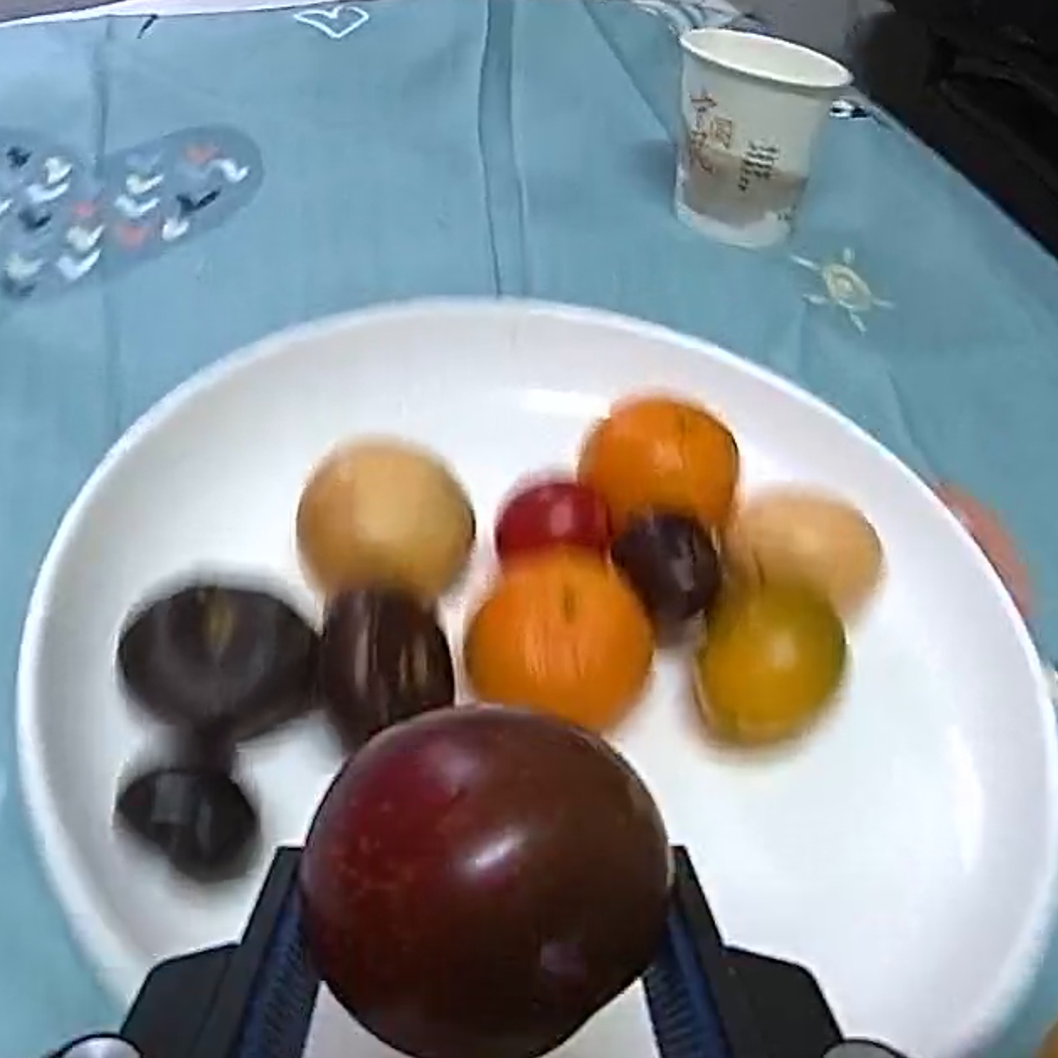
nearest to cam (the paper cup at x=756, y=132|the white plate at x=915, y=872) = The white plate
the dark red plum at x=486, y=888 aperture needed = 3.9 centimeters
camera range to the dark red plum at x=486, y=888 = 9.6 centimeters
